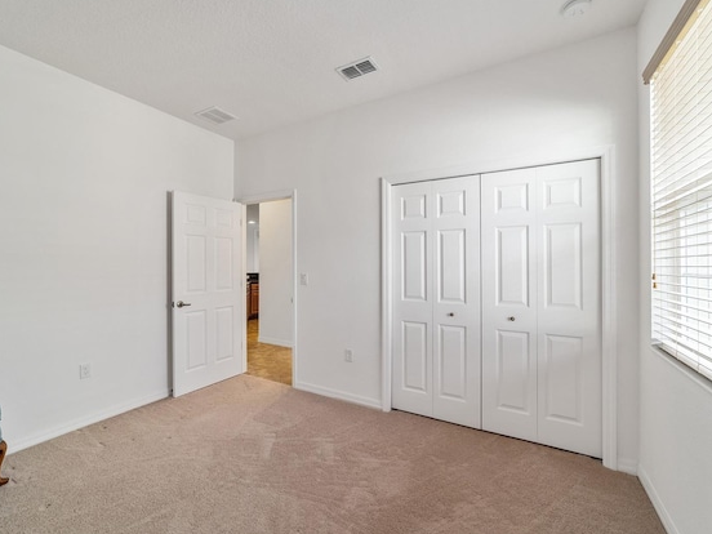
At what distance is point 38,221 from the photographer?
8.10 ft

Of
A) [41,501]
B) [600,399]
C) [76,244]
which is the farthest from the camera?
[76,244]

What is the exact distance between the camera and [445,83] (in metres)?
2.79

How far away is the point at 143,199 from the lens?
314 centimetres

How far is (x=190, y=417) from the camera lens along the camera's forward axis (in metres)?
2.87

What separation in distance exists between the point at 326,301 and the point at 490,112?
2.11m

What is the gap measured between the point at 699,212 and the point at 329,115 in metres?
2.81

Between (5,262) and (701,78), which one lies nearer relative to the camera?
(701,78)

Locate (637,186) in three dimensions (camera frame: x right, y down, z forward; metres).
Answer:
(1.70, -0.49, 2.14)

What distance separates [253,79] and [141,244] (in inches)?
69.6

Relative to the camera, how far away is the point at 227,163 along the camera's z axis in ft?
13.0

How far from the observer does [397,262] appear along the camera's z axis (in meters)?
3.01

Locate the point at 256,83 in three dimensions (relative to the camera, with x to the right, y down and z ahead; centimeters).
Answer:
(-82, -149, 279)

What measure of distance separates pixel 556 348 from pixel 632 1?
2089 mm

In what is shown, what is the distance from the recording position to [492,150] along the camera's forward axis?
2.60 meters

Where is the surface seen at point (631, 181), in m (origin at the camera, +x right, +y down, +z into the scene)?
(1.67, -0.52, 2.17)

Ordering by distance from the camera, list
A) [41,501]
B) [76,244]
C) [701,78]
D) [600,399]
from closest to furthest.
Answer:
[701,78] → [41,501] → [600,399] → [76,244]

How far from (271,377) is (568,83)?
12.4 feet

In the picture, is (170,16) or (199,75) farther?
(199,75)

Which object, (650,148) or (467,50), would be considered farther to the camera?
(467,50)

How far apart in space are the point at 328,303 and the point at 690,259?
255 centimetres

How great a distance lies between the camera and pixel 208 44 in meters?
2.28

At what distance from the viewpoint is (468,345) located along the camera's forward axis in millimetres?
2699
